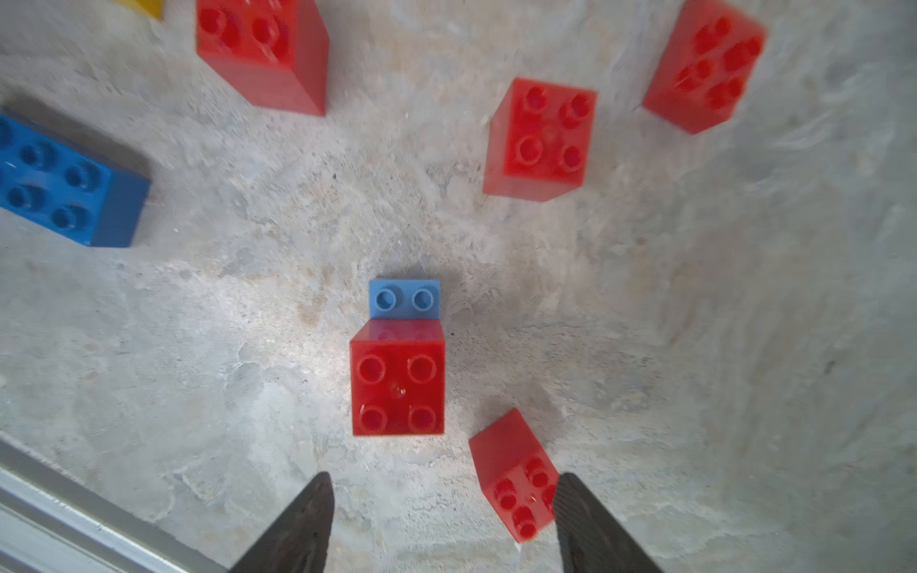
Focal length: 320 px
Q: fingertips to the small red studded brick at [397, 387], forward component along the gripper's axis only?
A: 2.0 cm
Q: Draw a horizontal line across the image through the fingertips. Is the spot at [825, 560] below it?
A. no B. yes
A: B
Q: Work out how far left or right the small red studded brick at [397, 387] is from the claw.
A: left 1.7 cm
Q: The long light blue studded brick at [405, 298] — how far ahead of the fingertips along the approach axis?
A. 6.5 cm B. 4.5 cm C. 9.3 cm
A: A
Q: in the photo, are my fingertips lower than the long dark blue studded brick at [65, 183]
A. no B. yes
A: B
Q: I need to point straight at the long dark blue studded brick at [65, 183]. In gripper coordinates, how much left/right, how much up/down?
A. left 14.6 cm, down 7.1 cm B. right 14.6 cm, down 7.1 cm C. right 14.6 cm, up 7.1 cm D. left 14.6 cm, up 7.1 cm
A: D
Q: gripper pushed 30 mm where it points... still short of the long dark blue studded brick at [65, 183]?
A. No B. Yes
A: B
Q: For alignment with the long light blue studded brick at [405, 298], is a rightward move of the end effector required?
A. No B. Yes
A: A
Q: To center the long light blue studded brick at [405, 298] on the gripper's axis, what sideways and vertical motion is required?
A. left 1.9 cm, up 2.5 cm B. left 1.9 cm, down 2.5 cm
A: A
